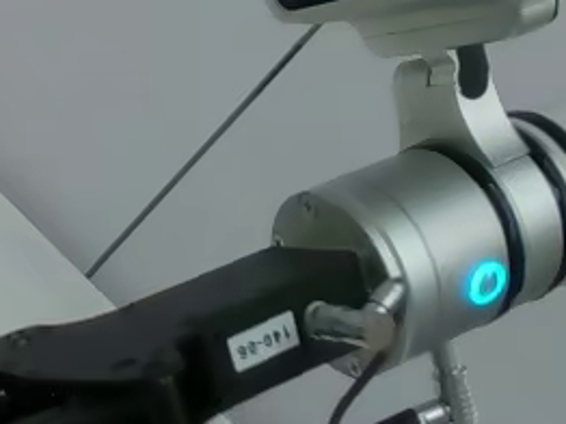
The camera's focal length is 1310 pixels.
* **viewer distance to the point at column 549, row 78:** 815 mm.
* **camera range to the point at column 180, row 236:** 850 mm.
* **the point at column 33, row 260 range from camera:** 771 mm.
